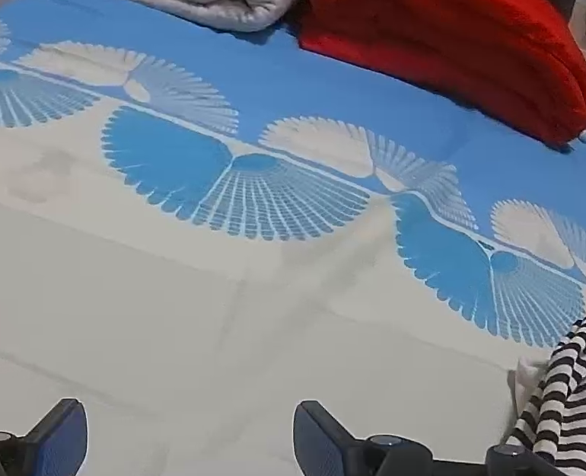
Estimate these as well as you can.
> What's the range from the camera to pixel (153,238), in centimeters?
approximately 43.6 cm
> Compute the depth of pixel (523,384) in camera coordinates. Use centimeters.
approximately 44.2 cm
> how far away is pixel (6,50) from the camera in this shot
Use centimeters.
approximately 60.7 cm
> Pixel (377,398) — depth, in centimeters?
approximately 38.6 cm
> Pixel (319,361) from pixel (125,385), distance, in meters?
approximately 0.138 m
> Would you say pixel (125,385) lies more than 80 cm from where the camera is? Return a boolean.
false
